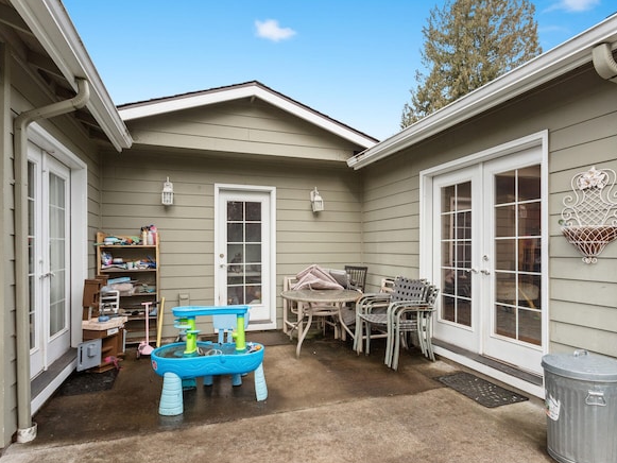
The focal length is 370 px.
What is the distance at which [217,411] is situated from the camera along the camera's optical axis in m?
2.66

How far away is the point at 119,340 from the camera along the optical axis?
12.9ft

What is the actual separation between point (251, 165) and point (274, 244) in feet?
3.81

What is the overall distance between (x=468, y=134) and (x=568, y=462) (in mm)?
2780

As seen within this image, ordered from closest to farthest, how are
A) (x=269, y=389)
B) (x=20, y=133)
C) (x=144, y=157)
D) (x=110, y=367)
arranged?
(x=20, y=133) < (x=269, y=389) < (x=110, y=367) < (x=144, y=157)

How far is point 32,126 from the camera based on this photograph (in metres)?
2.63

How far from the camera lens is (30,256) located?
2923 millimetres

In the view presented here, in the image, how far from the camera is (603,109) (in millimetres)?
2382

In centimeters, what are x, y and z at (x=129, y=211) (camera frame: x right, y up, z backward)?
(-225, 25, -468)

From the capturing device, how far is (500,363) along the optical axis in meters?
3.18

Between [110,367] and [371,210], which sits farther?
[371,210]

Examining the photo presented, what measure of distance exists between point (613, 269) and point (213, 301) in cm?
424

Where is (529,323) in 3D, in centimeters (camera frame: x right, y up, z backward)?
(184, -76, -298)

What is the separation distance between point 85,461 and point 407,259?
142 inches

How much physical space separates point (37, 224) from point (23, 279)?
3.12 feet

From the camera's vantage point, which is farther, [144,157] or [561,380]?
[144,157]

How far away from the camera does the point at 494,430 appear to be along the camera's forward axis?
2.32 m

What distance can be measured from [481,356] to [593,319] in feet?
3.96

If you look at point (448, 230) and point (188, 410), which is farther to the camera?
point (448, 230)

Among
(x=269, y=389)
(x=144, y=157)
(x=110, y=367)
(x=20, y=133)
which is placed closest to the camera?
(x=20, y=133)

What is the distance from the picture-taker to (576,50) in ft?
7.11

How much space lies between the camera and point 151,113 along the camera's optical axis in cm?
415

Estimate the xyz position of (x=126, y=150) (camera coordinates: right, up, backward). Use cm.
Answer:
(-228, 102, -469)
